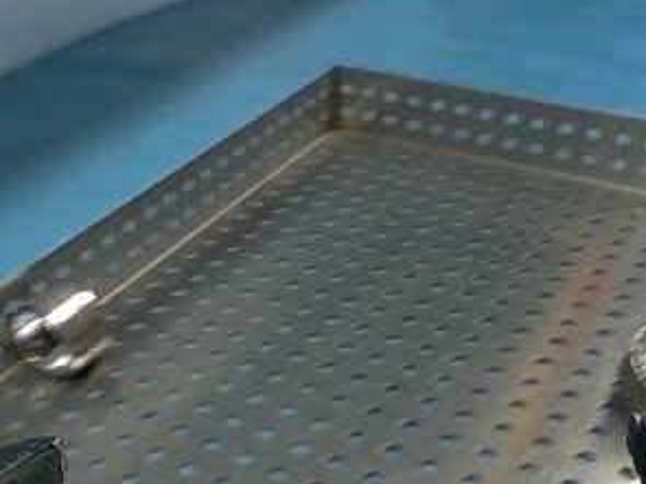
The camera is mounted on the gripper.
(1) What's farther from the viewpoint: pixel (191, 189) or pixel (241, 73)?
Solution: pixel (241, 73)
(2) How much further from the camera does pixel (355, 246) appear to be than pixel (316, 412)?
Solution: 3.9 in
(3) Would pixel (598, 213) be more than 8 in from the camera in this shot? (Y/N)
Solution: Y
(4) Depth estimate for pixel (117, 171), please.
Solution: 20.4 in
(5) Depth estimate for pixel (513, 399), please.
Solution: 12.8 in
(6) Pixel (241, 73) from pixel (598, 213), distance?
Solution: 11.8 in
